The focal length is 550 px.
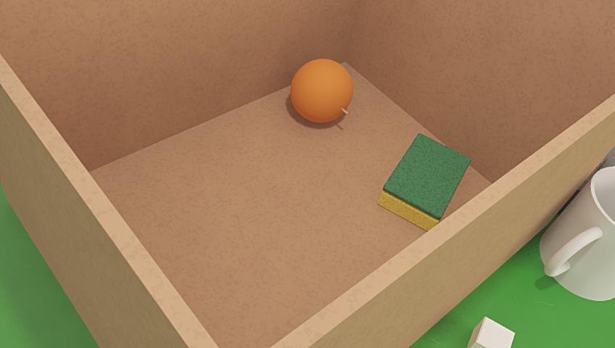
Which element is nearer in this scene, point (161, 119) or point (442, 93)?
point (161, 119)

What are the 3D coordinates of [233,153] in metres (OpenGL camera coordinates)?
(-0.073, 0.020, -0.537)

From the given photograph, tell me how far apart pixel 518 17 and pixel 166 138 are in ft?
1.115

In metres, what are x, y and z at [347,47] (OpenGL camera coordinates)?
(0.047, 0.149, -0.644)

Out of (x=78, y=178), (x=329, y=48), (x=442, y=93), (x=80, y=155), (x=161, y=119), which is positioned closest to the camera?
(x=78, y=178)

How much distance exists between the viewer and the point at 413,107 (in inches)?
23.96

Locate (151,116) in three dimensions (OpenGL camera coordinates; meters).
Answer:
(-0.142, 0.053, -0.500)

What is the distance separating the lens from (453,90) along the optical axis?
1.822ft

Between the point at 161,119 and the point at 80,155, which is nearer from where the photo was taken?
the point at 80,155

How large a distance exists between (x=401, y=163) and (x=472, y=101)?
0.097 meters

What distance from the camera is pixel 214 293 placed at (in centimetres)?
43.7

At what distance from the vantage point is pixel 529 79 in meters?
0.486

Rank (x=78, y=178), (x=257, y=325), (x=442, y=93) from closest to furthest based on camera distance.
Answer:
1. (x=78, y=178)
2. (x=257, y=325)
3. (x=442, y=93)

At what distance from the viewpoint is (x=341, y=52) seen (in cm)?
64.2

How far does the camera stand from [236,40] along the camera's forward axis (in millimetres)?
507

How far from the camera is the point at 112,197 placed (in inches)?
18.91

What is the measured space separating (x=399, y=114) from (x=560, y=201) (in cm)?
20.2

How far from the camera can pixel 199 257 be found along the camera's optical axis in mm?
456

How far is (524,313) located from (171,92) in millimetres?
368

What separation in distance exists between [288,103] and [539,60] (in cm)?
25.4

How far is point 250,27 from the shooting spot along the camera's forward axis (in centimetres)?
50.9

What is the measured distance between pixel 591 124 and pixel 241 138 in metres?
0.334
